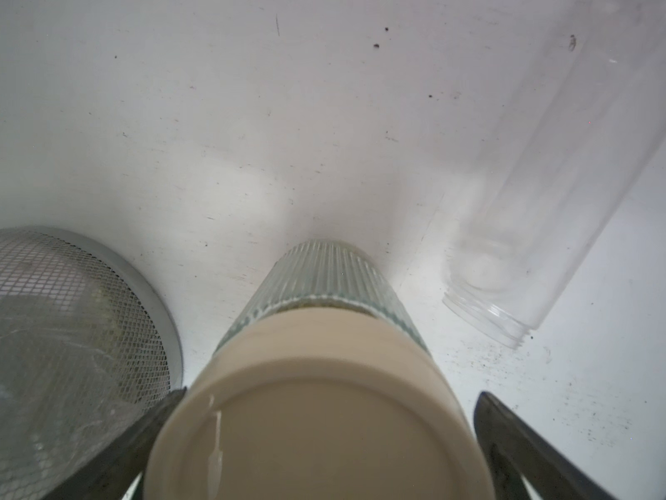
Relative to the gripper, the lined bin at (35, 324) is on the left.
The distance between the lens and the lined bin at (35, 324) is 0.129 m.
